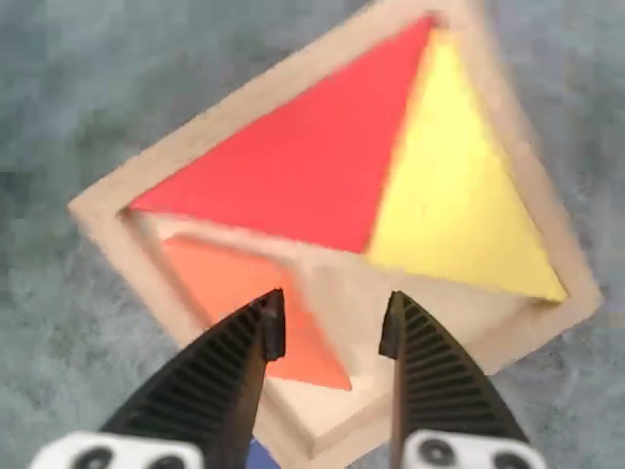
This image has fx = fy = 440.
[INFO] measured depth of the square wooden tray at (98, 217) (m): 0.129
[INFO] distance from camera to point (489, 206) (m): 0.134
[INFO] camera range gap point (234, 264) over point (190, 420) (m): 0.057
